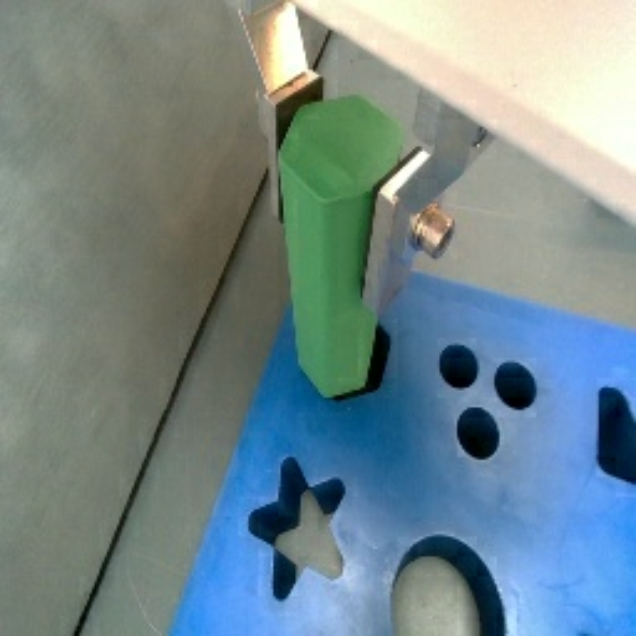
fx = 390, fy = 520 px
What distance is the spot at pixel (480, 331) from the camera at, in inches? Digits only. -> 7.8
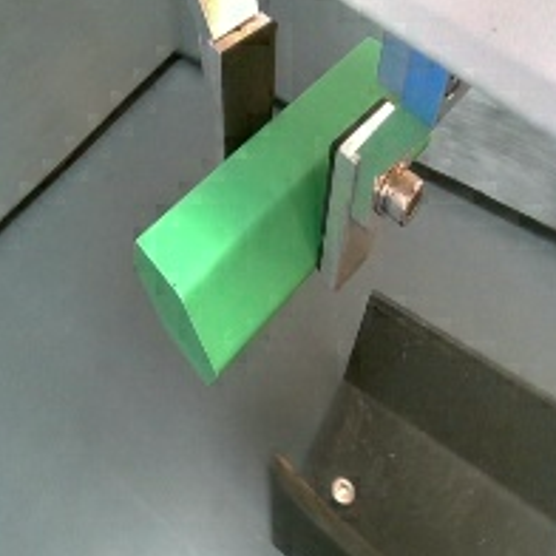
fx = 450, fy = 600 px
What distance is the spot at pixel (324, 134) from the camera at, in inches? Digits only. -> 5.8
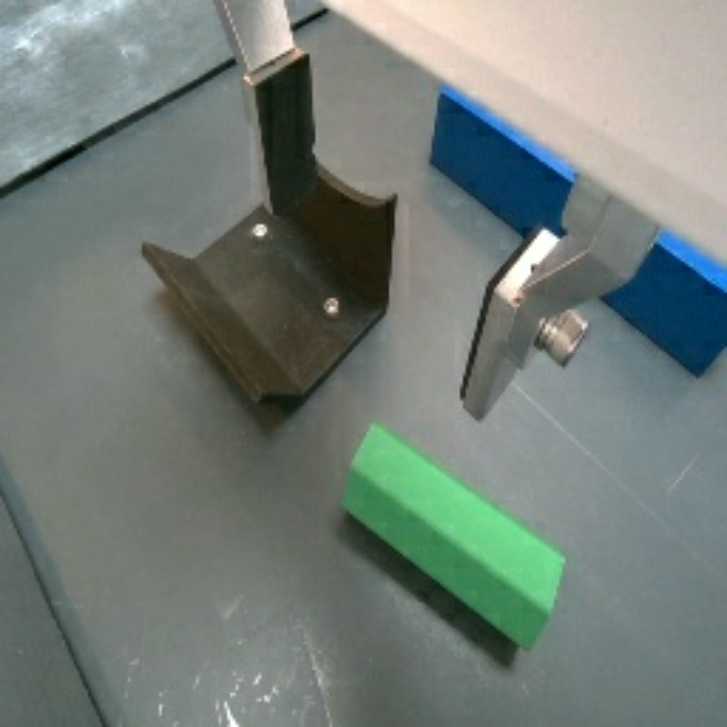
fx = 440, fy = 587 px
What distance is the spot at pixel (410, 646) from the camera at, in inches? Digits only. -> 8.4
